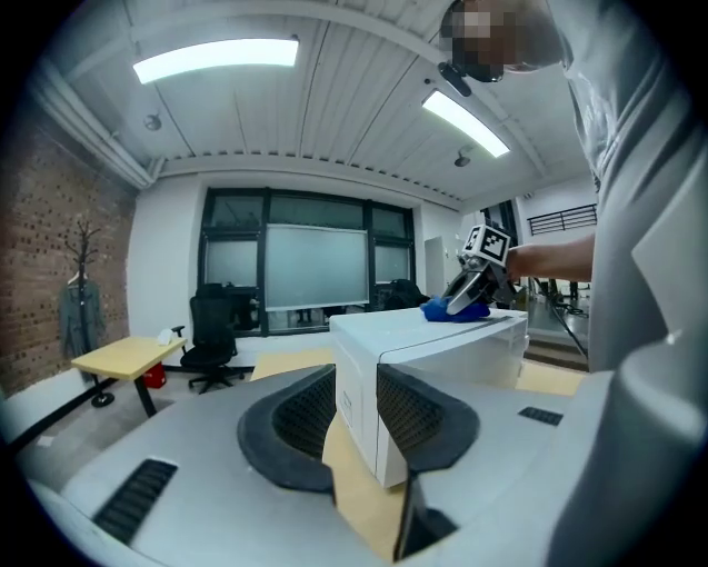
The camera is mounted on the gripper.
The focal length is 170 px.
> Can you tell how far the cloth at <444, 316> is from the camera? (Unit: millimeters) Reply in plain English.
Estimated at 306 millimetres.
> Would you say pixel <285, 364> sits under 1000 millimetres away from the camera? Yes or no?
yes
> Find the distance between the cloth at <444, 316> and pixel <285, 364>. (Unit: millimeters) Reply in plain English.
About 705 millimetres.
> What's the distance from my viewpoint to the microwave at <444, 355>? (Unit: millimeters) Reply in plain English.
Roughly 187 millimetres.
